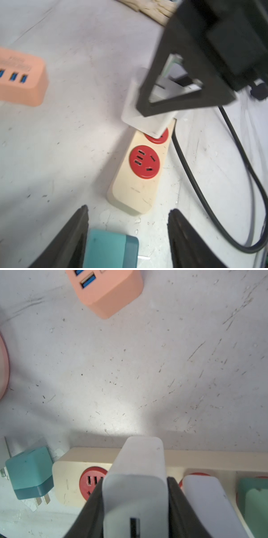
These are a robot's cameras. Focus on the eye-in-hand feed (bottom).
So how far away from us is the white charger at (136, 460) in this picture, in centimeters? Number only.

8.8

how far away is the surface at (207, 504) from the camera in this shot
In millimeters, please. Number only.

97

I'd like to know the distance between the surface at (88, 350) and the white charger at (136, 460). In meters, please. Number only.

0.110

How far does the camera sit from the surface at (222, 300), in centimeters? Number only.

11.8

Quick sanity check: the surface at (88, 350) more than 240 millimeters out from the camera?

no

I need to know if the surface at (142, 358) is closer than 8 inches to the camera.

yes

